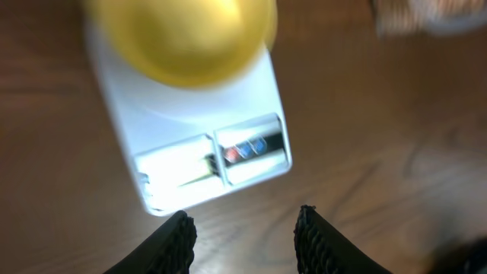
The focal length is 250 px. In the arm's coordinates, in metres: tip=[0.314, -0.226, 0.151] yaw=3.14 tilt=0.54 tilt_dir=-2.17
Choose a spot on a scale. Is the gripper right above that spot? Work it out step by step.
Scale: pixel (203, 139)
Where the gripper would land: (195, 169)
Offset right in the image: about 0.007 m
Offset up in the image: about 0.028 m
Image right, in the arm's axes = (cos(yaw), sin(yaw)) = (cos(3.14), sin(3.14)) = (-1.000, 0.002)
Image up, in the arm's axes = (-sin(yaw), cos(yaw)) = (-0.002, -1.000)
Move = offset right * image right + offset up * image up = 0.007 * (-1.000, 0.002) + 0.028 * (-0.002, -1.000) = (-0.007, -0.028) m
New position = tip + move = (0.314, -0.226) + (-0.007, -0.028) = (0.307, -0.254) m
Length of the move = sqrt((-0.007)^2 + (-0.028)^2) = 0.029 m
Lined up (within 0.02 m)? 0.029 >= 0.02, so no
